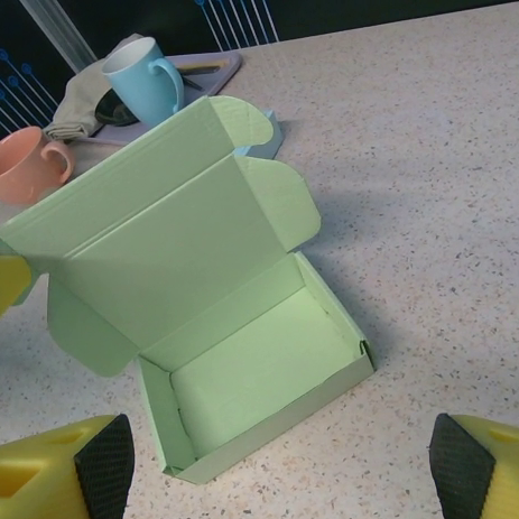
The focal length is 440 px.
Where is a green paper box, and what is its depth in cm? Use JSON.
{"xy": [177, 277], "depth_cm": 31.3}
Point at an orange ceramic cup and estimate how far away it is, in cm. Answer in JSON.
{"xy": [25, 167], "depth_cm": 57.5}
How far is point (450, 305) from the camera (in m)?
0.32
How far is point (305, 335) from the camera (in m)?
0.35
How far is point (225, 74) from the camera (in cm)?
65.9
